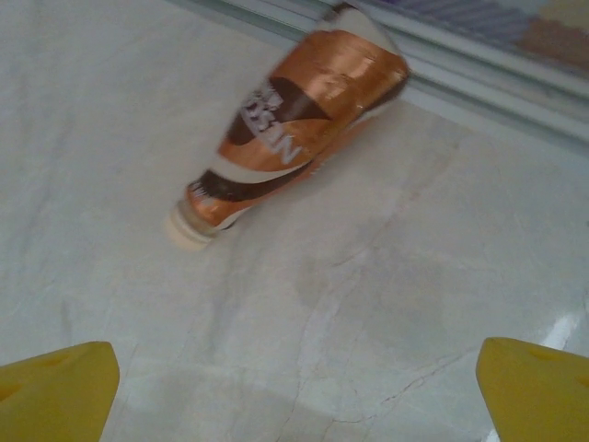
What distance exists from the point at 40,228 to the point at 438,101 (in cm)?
30.1

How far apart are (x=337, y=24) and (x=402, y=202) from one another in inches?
4.16

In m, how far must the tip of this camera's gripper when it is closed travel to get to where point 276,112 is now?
0.122

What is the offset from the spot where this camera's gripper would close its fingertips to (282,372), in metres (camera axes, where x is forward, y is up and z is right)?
(0.140, -0.062, -0.007)

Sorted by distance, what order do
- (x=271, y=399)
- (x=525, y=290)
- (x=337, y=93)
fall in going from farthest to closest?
(x=271, y=399) → (x=525, y=290) → (x=337, y=93)

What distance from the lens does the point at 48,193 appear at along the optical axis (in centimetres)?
27.9

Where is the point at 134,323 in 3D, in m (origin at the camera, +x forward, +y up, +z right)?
(0.259, -0.073, -0.112)

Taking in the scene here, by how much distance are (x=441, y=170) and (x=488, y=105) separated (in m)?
0.048

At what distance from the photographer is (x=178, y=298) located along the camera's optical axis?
0.824ft

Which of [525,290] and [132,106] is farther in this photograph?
[132,106]

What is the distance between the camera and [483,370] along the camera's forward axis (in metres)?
0.091

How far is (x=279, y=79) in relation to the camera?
0.178m

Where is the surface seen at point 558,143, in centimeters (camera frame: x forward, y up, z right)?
(20.4, 4.5, 15.3)

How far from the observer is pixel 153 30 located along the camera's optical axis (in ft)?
0.861

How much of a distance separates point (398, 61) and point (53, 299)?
289mm

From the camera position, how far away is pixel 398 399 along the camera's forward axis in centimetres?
21.6

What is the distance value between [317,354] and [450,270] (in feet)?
0.314

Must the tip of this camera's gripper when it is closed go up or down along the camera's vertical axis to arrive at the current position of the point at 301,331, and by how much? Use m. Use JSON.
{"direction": "down", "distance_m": 0.034}

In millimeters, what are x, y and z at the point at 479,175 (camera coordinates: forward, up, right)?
(210, 27, 110)

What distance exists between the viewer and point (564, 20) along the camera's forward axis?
0.215 metres

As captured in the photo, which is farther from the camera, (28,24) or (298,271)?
(28,24)

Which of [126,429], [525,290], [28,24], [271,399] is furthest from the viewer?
[28,24]

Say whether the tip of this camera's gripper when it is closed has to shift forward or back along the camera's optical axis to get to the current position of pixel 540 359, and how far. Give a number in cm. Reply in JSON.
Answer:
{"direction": "back", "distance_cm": 1.7}

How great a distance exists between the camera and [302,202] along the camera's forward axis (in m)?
0.233

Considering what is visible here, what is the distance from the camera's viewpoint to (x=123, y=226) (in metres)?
0.263

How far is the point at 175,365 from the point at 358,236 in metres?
0.154
